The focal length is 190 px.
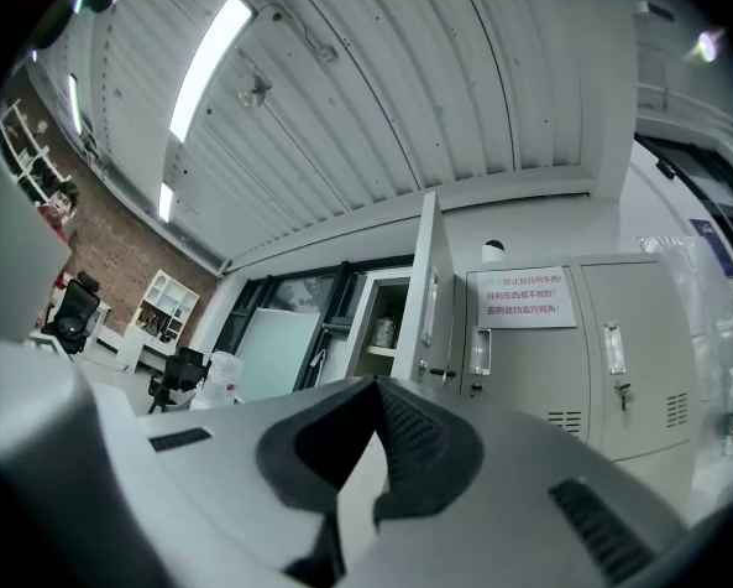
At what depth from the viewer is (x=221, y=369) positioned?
4.141 feet

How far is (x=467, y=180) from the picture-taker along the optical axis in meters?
1.122

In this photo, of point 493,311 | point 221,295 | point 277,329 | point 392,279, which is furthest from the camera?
point 221,295

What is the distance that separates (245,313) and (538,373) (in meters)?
3.459

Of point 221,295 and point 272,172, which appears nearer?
point 272,172

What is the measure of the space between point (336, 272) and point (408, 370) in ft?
6.468

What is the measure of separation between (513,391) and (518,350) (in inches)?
3.21

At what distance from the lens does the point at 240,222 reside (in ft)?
7.710

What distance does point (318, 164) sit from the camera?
53.49 inches

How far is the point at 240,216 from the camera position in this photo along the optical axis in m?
2.223

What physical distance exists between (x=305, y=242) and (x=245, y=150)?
1119mm

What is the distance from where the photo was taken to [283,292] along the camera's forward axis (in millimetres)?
2605

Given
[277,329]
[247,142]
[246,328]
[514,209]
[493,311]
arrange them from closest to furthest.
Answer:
[493,311] → [514,209] → [247,142] → [277,329] → [246,328]

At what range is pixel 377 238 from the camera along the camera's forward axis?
158.4 cm

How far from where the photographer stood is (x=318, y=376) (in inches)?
59.46

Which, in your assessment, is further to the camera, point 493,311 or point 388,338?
point 388,338

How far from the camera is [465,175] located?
1.129 metres

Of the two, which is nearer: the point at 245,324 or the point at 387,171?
the point at 387,171

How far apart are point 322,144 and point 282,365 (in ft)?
6.746

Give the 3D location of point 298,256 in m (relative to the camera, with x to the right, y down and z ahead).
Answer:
(-0.847, -0.456, 2.239)

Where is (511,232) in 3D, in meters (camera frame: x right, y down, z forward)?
(0.851, -0.363, 0.896)

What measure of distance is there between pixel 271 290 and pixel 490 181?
10.273 ft

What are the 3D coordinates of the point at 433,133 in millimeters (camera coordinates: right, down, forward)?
(421, -1043, 936)
